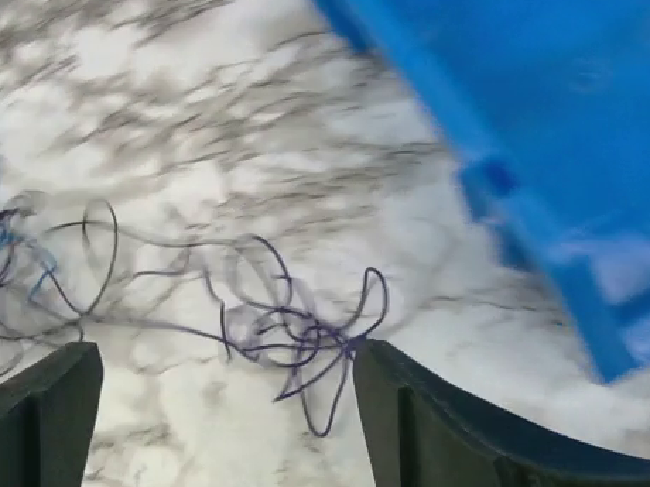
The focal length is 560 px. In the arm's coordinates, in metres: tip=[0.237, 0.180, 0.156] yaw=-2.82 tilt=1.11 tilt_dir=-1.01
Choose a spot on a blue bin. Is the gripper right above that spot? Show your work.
Blue bin: at (548, 52)
Where the gripper would land: (363, 367)
Error right in the image: about 0.097 m
Error up in the image: about 0.142 m
Image right, in the arm's axes = (cos(yaw), sin(yaw)) = (cos(-2.82), sin(-2.82)) = (-0.949, -0.316)
Image up, in the arm's axes = (-sin(yaw), cos(yaw)) = (0.316, -0.949)
Move = error right * image right + error up * image up = 0.097 * (-0.949, -0.316) + 0.142 * (0.316, -0.949) = (-0.047, -0.165) m
Goal = tip + move = (0.237, 0.180) + (-0.047, -0.165) = (0.190, 0.015) m
Length of the move = sqrt((-0.047)^2 + (-0.165)^2) = 0.172 m
Lined up (within 0.02 m)? 0.172 >= 0.02, so no
